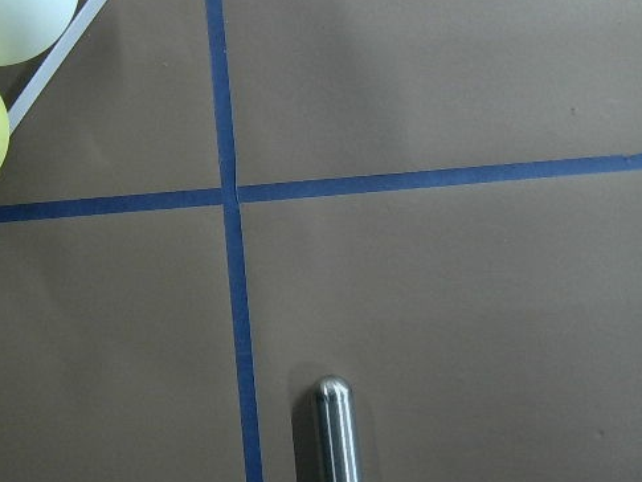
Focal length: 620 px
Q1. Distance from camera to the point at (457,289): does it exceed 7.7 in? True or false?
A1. True

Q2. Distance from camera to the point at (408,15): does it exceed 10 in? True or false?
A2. True

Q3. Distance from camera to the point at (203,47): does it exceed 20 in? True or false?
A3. False

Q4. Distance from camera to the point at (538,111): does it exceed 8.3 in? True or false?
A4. True

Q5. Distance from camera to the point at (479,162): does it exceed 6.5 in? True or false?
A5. True

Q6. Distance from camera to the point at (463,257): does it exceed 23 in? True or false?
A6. False

